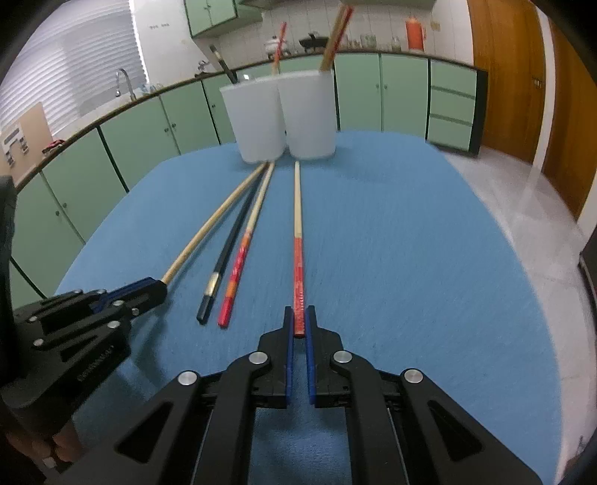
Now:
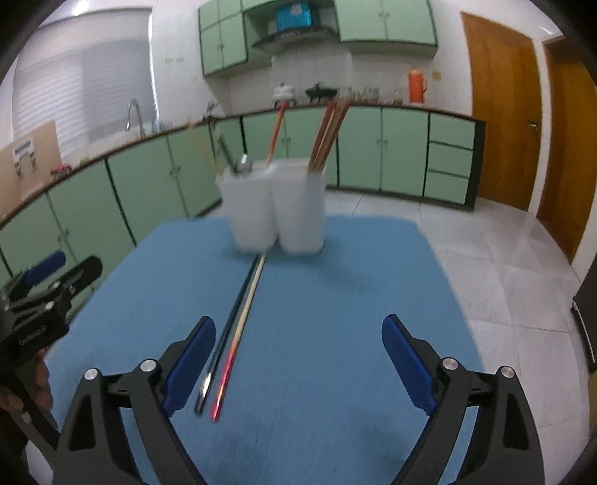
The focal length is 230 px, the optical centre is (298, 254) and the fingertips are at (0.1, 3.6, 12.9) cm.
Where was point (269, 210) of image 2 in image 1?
[277, 115]
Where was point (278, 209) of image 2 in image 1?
[286, 112]
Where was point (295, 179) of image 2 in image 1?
[304, 76]
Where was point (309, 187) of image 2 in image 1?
[319, 84]
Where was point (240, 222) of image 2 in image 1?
[245, 131]
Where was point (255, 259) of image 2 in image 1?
[265, 165]
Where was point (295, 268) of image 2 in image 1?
[308, 169]
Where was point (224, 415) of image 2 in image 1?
[236, 319]
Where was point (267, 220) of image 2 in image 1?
[275, 127]
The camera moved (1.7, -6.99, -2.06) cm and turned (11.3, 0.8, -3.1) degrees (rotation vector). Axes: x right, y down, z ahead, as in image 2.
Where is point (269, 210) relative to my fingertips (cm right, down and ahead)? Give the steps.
In image 1: (277, 115)
Lens distortion: too large to triangulate
Estimated depth ≈ 31.9 cm
Right of the camera = (x - centre x) · depth / focal length = (269 - 298) · 31.9 / 230 = -4.0 cm
Down from the camera = (y - centre y) · depth / focal length = (210 - 254) · 31.9 / 230 = -6.1 cm
From the fingertips = (right, down, depth) - fingertips = (-4.0, -6.1, 31.9) - (0.1, 3.6, 12.9) = (-4.1, -9.7, 19.0) cm
Would closing now pinch that exact spot? no
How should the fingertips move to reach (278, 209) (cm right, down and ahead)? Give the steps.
In image 1: (286, 112)
Lens distortion: too large to triangulate
Estimated depth ≈ 30.9 cm
Right of the camera = (x - centre x) · depth / focal length = (278 - 298) · 30.9 / 230 = -2.7 cm
Down from the camera = (y - centre y) · depth / focal length = (209 - 254) · 30.9 / 230 = -6.0 cm
From the fingertips = (right, down, depth) - fingertips = (-2.7, -6.0, 30.9) - (0.1, 3.6, 12.9) = (-2.8, -9.6, 18.0) cm
Would closing now pinch that exact spot? no
